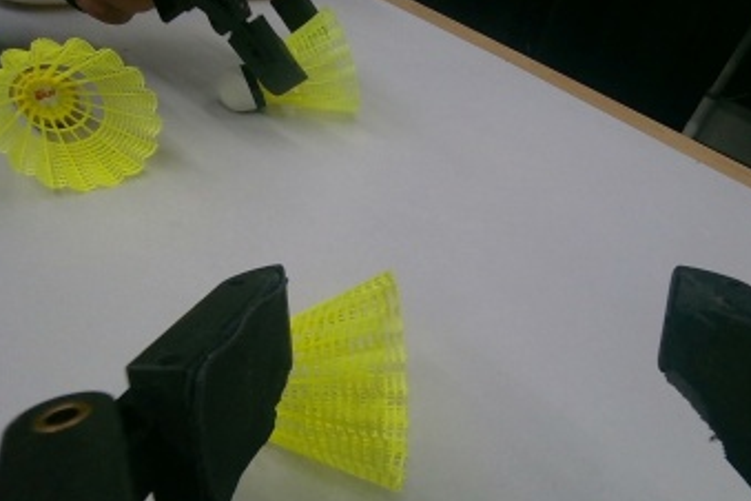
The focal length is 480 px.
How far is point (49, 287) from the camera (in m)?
0.179
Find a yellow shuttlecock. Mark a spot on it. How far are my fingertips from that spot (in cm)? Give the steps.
Where the fingertips would meet: at (471, 287), depth ≈ 11.2 cm
Yellow shuttlecock: at (67, 107), depth ≈ 23.8 cm
Ahead = object depth - fingertip depth = 23.8 - 11.2 = 12.6 cm
Right of the fingertips ≈ -19.1 cm
Down from the fingertips ≈ -8.2 cm
Distance = sqrt(ahead^2 + right^2 + down^2) = sqrt(12.6^2 + (-19.1)^2 + (-8.2)^2) = 24.3 cm
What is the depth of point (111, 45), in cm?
32.2
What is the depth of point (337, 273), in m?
0.216
